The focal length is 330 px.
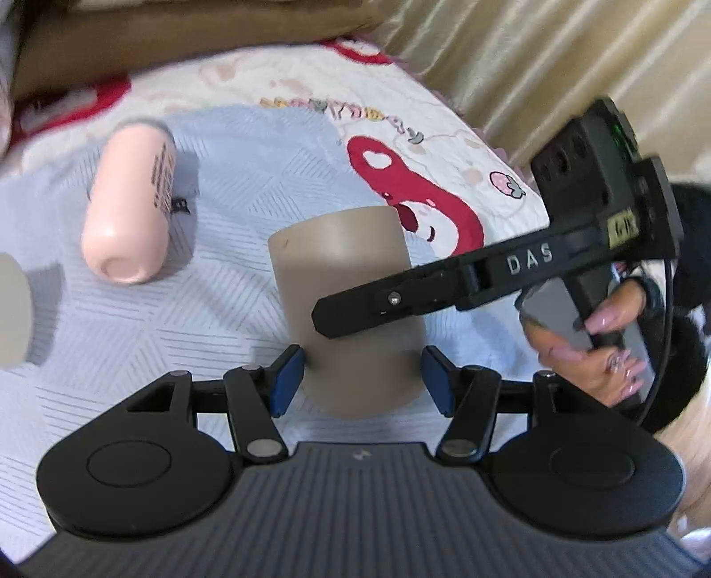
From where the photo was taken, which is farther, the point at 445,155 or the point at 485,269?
the point at 445,155

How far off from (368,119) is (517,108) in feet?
1.63

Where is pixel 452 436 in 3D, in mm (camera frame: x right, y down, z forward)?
(20, 35, 65)

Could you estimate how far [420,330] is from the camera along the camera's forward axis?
0.15 metres

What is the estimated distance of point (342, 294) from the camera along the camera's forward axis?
0.432ft

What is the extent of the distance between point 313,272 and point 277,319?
0.10m

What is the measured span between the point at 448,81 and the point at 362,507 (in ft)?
3.42

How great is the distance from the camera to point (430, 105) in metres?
0.56

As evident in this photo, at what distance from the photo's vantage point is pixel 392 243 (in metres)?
0.14

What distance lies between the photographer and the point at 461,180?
0.47 meters

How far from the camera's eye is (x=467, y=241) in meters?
0.39

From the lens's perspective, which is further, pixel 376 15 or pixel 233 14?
pixel 376 15

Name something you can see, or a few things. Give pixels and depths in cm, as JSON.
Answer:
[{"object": "blue striped cloth", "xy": [133, 320], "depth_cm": 17.6}, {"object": "curtain", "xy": [532, 67], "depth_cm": 61.1}, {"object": "taupe cup", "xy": [346, 266], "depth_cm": 13.5}, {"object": "pink bottle", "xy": [128, 209], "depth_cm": 15.5}]

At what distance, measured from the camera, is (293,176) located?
0.30 meters

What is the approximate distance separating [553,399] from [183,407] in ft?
0.34

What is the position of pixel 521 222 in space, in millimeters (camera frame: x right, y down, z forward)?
(258, -87, 483)

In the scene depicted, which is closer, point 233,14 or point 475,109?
point 233,14

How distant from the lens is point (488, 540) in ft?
0.12
